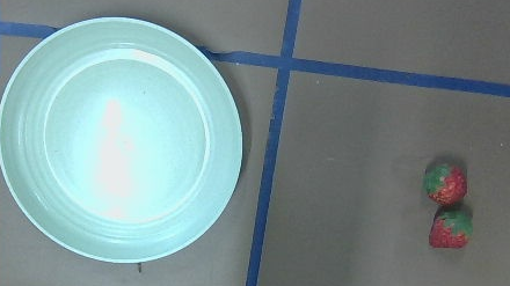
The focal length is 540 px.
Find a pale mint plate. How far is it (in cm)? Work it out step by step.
Location: (118, 127)
Edges: (119, 17), (119, 262)
Apparent span = 262 - 17 = 245 px
True span ~ 19.6 cm
Distance = focal length * true span / apparent span = 540 * 19.6 / 245 = 43.2 cm
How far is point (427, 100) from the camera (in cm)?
44.2
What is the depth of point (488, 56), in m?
0.432
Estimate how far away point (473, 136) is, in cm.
44.9
